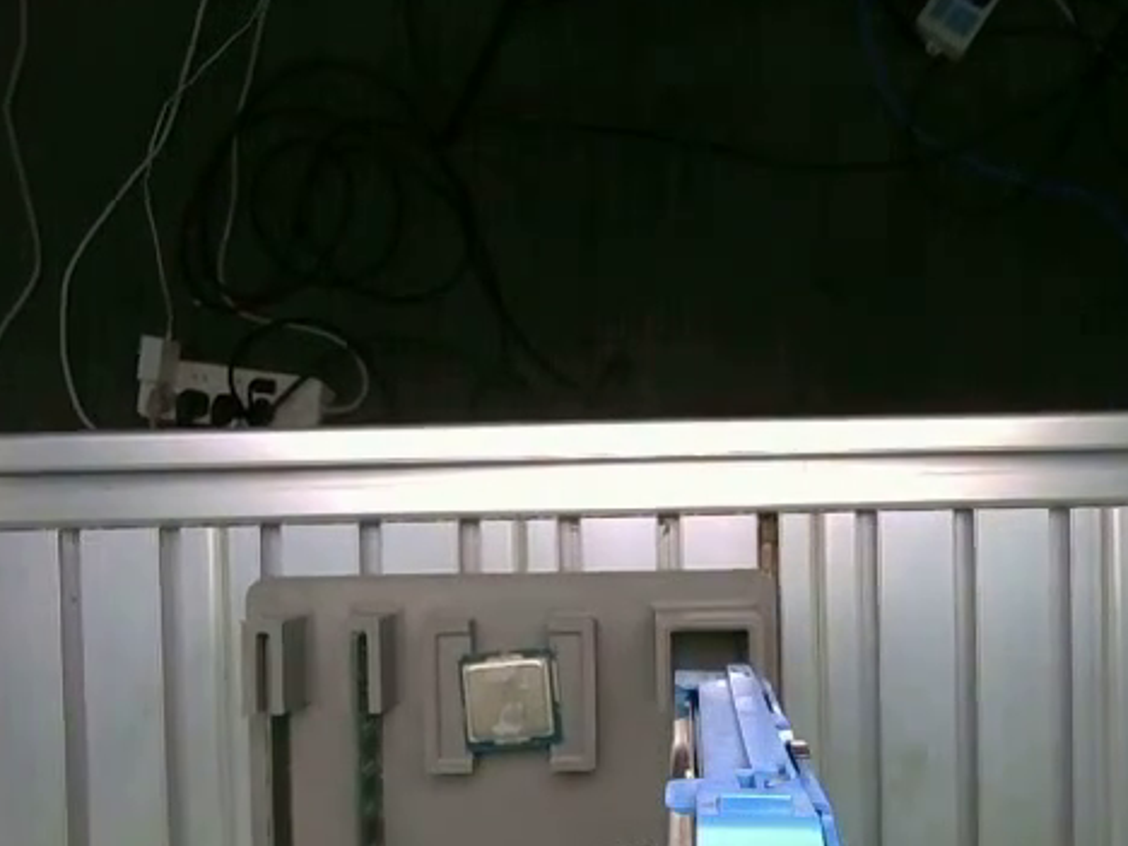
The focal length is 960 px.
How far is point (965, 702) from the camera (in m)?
0.389
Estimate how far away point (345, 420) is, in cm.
120.5
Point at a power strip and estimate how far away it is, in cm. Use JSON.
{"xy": [181, 394], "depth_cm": 117.3}
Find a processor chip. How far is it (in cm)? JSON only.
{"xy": [509, 688], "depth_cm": 36.3}
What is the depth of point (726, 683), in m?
0.227
